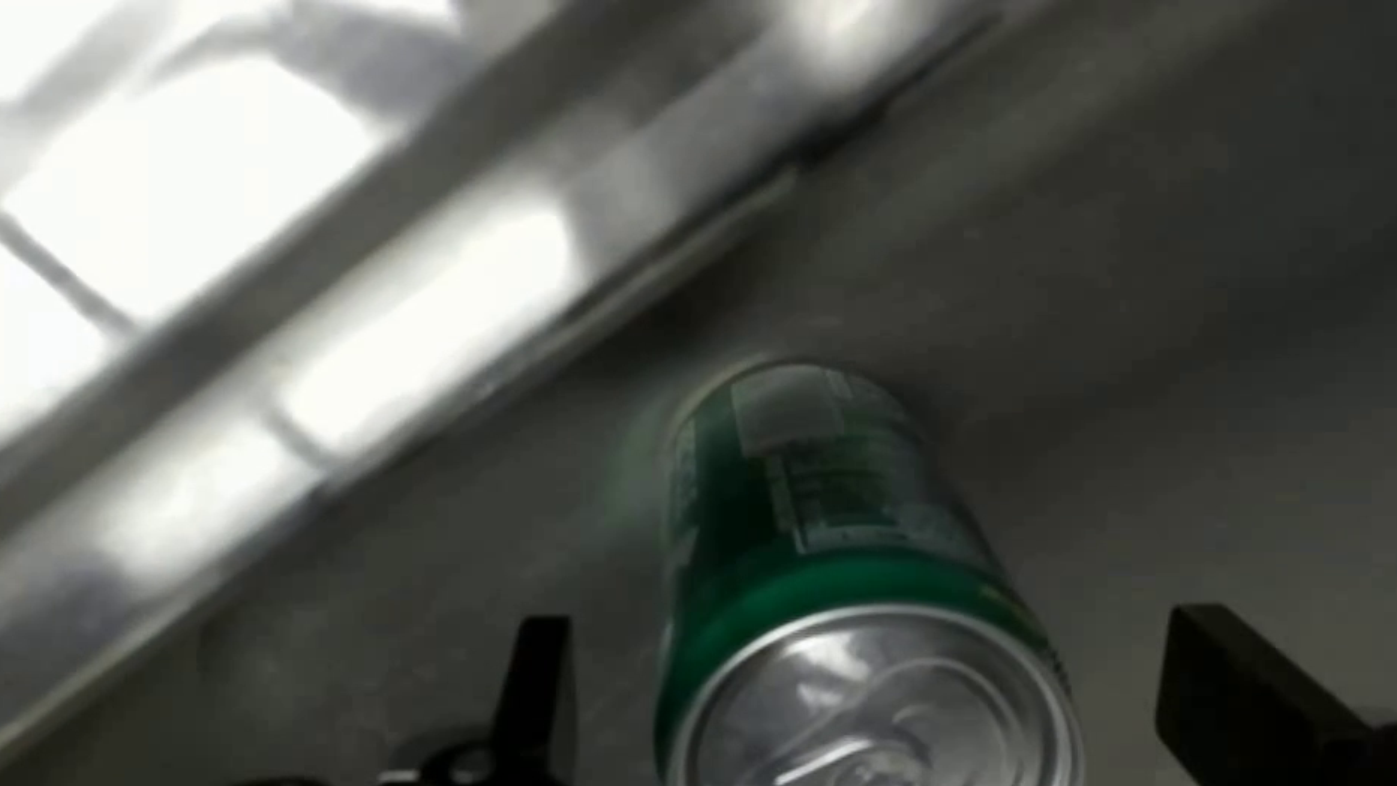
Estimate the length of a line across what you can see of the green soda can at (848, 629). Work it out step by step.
True size ~ 4.8 cm
Opposite edges: (667, 642), (1034, 616)
Size in the image = sqrt((1034 - 667)**2 + (642 - 616)**2) = 368 px
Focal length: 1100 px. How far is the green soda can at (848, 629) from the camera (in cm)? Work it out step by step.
Depth = focal length * true size / size in the image = 1100 * 4.8 / 368 = 14.3 cm
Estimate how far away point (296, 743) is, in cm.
24.9
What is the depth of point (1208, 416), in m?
0.226
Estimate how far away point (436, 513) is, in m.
0.232
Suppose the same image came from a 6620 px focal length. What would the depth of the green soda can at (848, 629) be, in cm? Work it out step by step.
Depth = focal length * true size / size in the image = 6620 * 4.8 / 368 = 86.3 cm
